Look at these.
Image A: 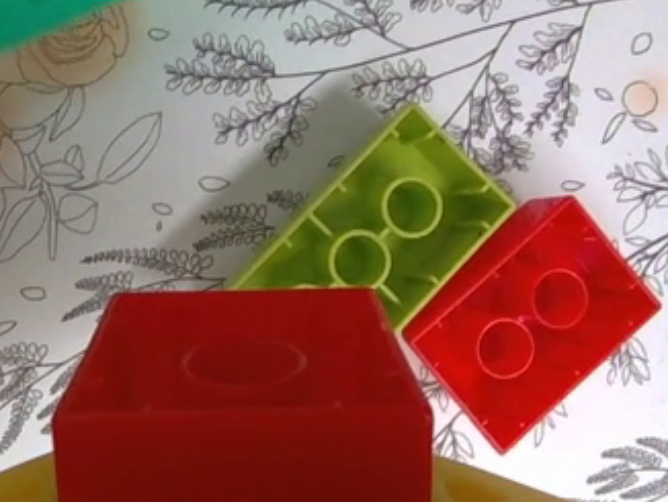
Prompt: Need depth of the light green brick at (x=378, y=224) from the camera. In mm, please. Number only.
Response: 173

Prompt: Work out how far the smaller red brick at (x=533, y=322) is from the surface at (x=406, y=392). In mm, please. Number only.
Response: 117

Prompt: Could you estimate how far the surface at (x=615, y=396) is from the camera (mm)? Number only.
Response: 205

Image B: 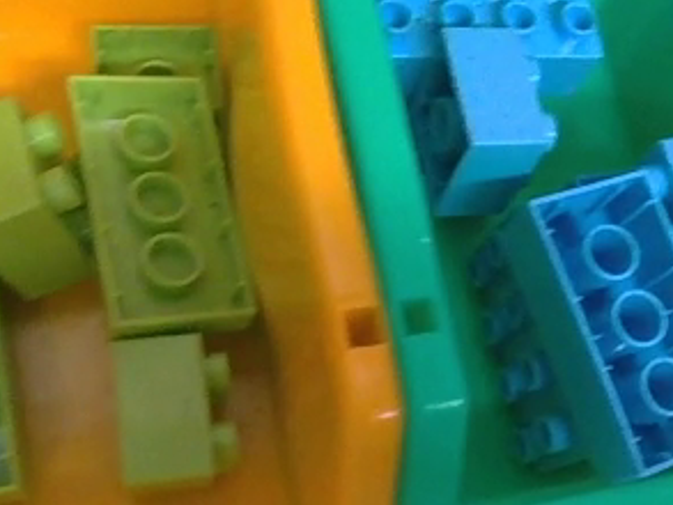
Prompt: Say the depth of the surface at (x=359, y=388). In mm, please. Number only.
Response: 154

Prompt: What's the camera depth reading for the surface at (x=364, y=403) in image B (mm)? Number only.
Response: 153

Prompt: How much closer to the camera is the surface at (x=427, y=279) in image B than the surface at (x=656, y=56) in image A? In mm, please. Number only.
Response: 44

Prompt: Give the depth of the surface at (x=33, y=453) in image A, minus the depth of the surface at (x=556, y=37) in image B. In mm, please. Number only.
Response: -55

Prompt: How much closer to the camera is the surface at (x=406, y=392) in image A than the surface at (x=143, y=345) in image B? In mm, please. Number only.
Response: 127

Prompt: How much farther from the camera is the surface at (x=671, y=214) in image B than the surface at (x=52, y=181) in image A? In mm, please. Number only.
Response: 34

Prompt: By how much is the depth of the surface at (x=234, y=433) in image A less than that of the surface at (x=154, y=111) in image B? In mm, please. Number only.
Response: 161

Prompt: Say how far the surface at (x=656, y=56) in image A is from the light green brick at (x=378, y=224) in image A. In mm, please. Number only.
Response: 89

